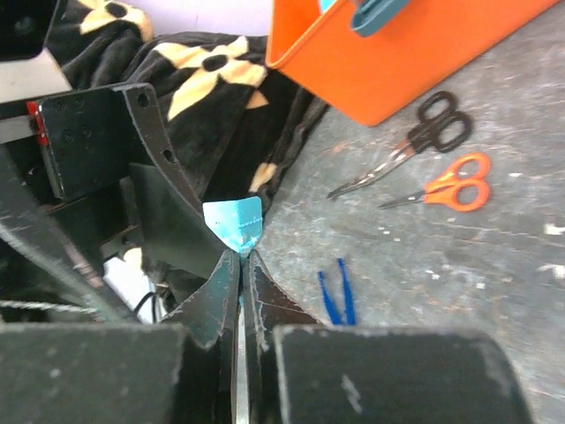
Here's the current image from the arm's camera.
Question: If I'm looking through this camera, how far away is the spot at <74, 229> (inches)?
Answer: 7.1 in

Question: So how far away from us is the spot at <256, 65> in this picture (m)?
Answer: 0.488 m

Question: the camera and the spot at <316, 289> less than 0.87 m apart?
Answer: yes

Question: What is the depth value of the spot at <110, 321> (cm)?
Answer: 13.9 cm

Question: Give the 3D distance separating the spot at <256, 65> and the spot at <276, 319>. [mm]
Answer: 460 mm

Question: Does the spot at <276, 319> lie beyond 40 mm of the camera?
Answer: yes

